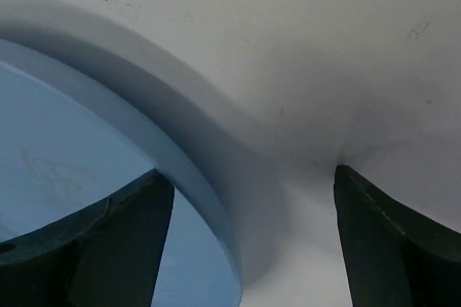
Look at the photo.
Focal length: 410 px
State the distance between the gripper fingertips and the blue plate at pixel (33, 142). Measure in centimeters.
Estimated at 10.5 cm.
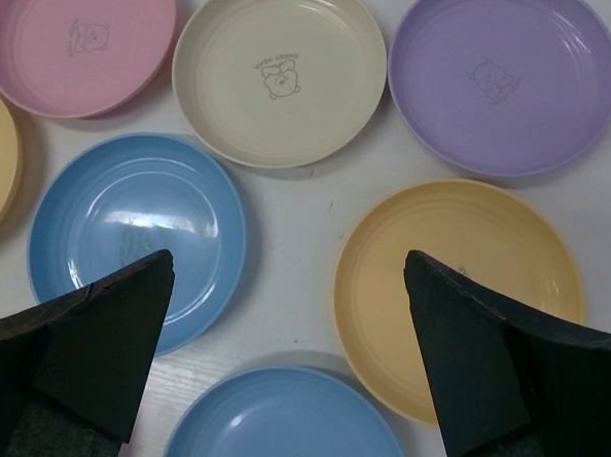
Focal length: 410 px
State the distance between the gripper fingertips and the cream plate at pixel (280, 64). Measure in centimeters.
Estimated at 29.0 cm.
